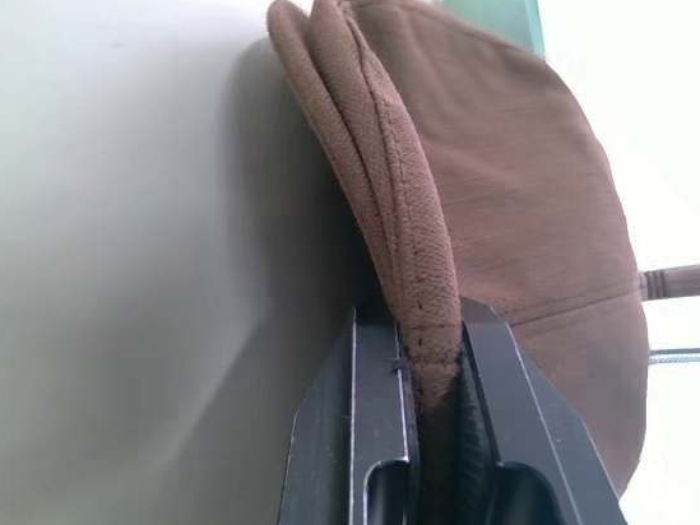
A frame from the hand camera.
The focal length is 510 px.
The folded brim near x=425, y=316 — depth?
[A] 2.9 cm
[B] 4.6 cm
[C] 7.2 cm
[C]

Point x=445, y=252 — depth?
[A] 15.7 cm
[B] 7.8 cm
[B]

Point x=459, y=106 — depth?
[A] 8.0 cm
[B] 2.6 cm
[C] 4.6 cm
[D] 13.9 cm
[D]

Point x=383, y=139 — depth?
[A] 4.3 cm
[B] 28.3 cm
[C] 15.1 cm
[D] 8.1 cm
[D]

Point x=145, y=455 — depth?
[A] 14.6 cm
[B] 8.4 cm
[B]

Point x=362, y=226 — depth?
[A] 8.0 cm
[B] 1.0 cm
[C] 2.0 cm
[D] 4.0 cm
[A]

